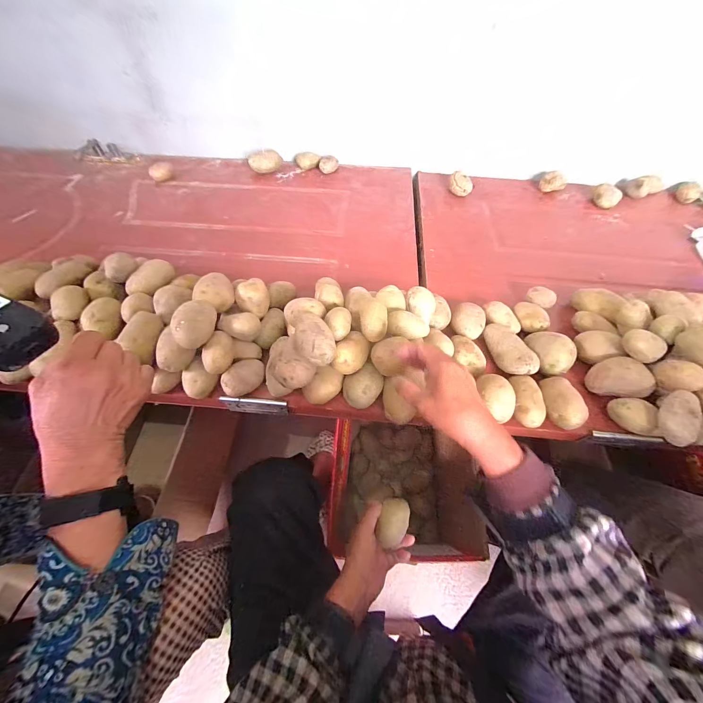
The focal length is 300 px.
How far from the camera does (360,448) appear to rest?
2.621 feet

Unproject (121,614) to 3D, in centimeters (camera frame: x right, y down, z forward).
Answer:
(-19.3, 22.1, 25.0)

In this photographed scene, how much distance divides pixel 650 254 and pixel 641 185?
27.4 centimetres

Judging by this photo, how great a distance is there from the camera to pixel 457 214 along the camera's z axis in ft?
2.461

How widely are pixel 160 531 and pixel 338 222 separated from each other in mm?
661

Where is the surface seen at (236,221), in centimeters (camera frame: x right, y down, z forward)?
(-28.1, -31.8, 73.1)

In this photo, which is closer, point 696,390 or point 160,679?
point 160,679

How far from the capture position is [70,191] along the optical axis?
2.604 feet

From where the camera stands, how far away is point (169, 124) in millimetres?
803

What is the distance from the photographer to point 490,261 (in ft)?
2.194

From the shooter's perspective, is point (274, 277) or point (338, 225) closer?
point (274, 277)

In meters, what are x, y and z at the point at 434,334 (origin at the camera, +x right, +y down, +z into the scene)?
(0.136, -0.028, 0.486)

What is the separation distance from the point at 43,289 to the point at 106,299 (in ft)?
0.425

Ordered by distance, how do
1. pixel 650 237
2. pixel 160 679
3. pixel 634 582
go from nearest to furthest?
pixel 634 582 < pixel 160 679 < pixel 650 237

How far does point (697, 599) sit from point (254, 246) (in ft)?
2.897

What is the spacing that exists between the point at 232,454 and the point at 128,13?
975 millimetres

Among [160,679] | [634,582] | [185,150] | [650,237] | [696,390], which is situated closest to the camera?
[634,582]

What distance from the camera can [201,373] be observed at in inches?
17.76

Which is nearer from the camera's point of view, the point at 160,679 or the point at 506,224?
the point at 160,679

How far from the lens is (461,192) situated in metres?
0.782

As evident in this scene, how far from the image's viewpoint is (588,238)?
701 millimetres

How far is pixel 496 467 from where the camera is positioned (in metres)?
0.268

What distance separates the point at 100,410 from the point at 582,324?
27.60 inches
